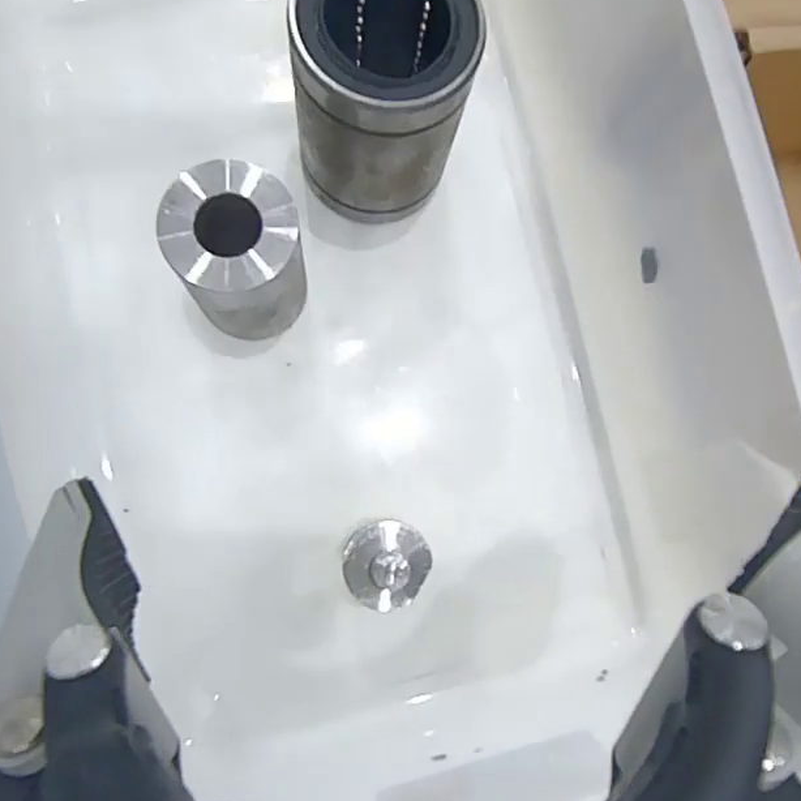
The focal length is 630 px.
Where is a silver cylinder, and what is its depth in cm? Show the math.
Location: (386, 28)
Edge pixels: (294, 83), (476, 68)
Apparent size = sqrt((476 - 294)^2 + (83 - 68)^2) = 183 px
True size ≈ 4.8 cm
Depth = focal length * true size / apparent size = 630 * 4.8 / 183 = 16.5 cm
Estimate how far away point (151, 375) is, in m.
0.214
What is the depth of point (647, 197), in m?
0.176
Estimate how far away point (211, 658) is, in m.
0.210
